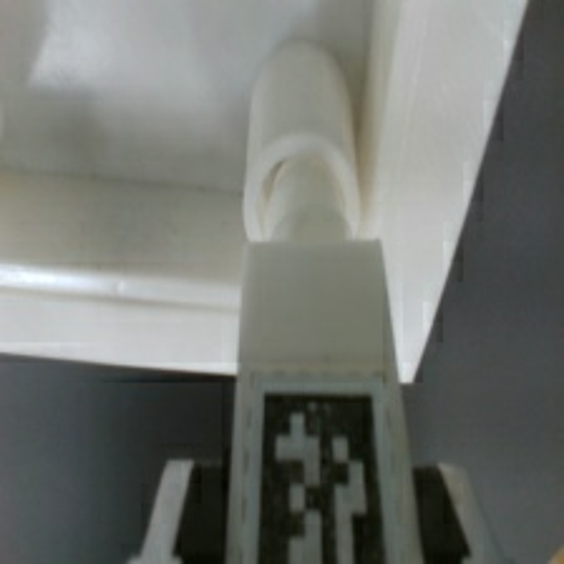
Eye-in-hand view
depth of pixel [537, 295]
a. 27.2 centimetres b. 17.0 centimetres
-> b. 17.0 centimetres
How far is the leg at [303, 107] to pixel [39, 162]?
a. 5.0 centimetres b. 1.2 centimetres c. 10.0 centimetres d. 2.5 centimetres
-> c. 10.0 centimetres
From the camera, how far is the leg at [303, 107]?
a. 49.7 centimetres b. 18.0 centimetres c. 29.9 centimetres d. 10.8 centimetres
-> d. 10.8 centimetres
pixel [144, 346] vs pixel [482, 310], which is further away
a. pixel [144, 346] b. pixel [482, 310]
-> b. pixel [482, 310]
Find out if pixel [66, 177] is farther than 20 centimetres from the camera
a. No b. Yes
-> a. No
